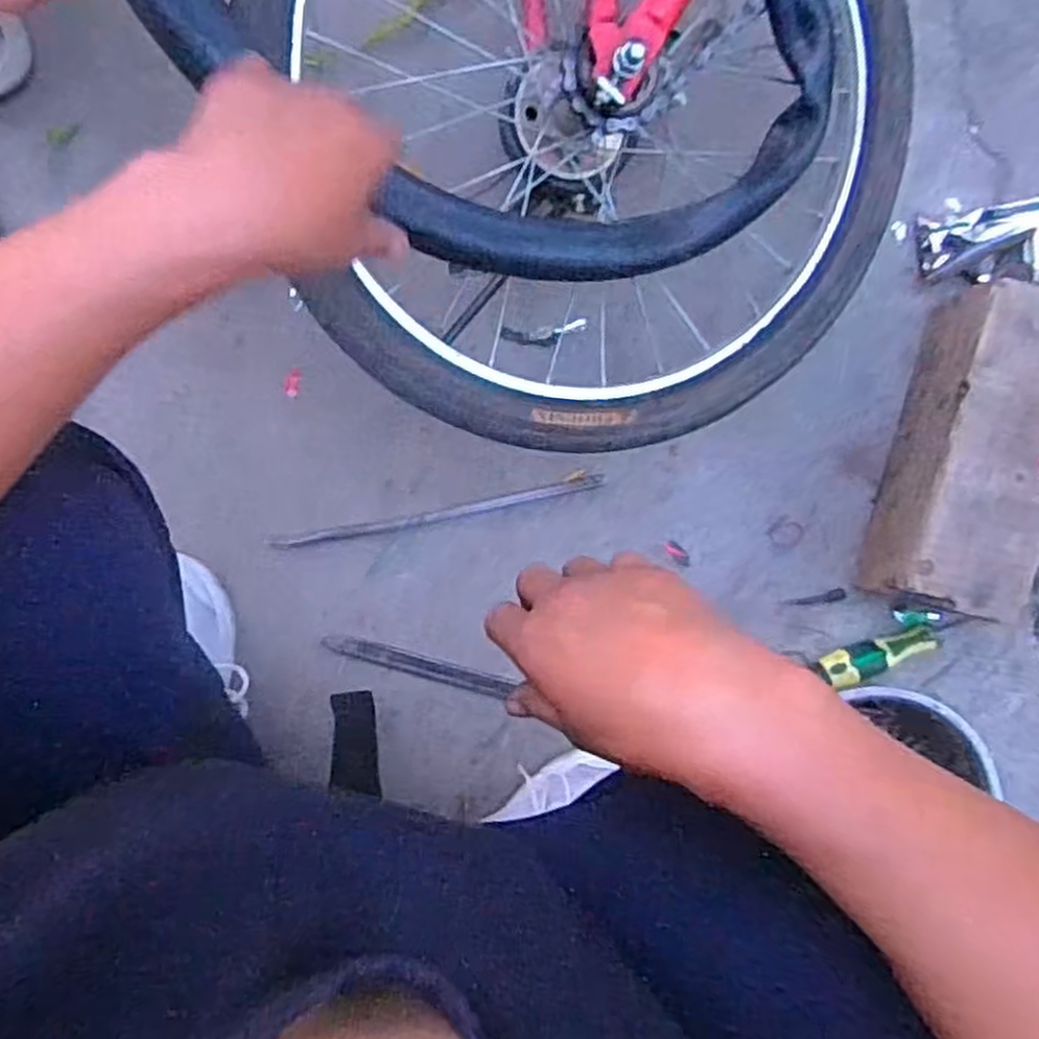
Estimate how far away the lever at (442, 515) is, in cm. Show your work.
Endpoints: (280, 547), (602, 478)
True size ≈ 29.6 cm
Size in pixels = √((602 − 280)² + (547 − 478)²) = 329 px
Focal length ≈ 790 px
Depth = focal length × true size ÷ size in pixels = 790 × 29.6 ÷ 329 = 71.1 cm
